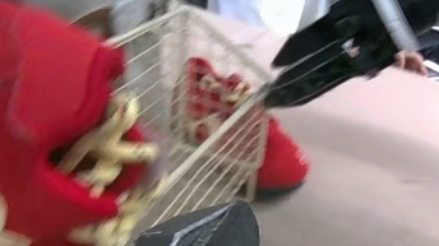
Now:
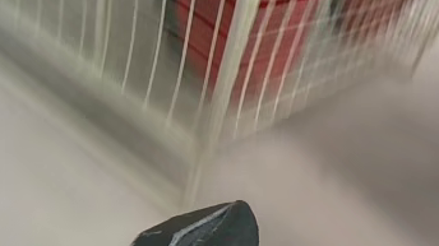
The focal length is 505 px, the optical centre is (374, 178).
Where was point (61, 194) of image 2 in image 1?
out of view
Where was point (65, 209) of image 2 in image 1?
out of view
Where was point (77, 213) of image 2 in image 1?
out of view
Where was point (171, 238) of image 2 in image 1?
on the gripper
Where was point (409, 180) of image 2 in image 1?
out of view
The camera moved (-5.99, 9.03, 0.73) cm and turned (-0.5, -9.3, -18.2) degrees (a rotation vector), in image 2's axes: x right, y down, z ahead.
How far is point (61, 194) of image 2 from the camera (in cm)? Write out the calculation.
In image 1: out of view, so can't triangulate
Depth by eye ≈ 17.7 cm
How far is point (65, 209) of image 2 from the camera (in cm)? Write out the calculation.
In image 1: out of view, so can't triangulate
Depth by eye ≈ 17.4 cm
